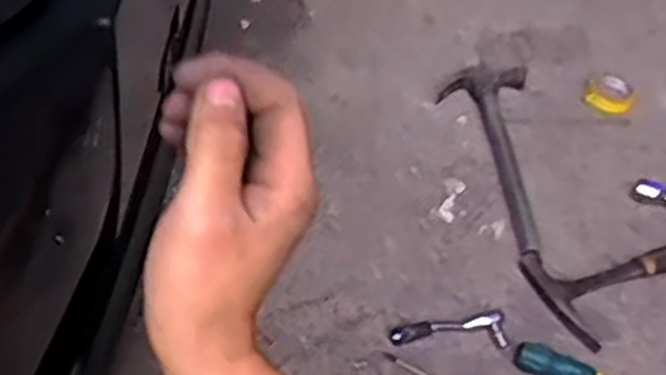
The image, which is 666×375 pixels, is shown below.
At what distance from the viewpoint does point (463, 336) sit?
1017mm

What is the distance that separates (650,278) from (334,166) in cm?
39.0

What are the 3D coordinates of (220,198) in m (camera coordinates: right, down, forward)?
(-0.044, 0.004, 0.343)

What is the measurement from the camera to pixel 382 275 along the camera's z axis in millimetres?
1072

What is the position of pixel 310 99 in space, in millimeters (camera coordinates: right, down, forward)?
(-35, -122, 1256)

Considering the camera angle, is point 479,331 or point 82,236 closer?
point 82,236

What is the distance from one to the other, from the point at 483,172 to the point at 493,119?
9.0cm

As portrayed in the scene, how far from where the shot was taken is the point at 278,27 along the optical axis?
4.385 ft

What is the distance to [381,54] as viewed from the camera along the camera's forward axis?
1.328 meters

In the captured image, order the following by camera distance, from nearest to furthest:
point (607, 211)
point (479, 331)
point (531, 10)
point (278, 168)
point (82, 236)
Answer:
1. point (278, 168)
2. point (82, 236)
3. point (479, 331)
4. point (607, 211)
5. point (531, 10)

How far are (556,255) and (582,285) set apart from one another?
5.4cm

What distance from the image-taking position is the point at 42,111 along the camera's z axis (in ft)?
1.267

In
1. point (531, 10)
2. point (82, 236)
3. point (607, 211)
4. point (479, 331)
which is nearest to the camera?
point (82, 236)

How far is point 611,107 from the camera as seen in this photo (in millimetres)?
1301

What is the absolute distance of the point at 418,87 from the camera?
129.6 centimetres

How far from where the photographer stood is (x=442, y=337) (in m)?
1.010

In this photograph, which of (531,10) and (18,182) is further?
(531,10)

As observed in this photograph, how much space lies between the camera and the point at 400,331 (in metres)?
1.004

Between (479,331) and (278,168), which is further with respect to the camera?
(479,331)

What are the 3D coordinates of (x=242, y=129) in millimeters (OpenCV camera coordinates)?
(-37, -23, 358)

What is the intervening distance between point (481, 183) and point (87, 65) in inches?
33.94

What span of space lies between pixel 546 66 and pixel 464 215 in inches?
12.40

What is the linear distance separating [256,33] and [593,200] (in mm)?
514
